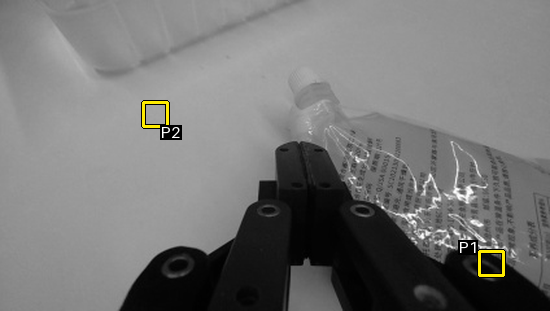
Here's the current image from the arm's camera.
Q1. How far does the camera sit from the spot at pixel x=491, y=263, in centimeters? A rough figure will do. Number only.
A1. 6

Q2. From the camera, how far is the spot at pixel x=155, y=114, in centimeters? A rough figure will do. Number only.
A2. 18

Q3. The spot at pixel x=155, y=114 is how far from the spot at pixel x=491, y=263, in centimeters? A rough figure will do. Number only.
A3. 18

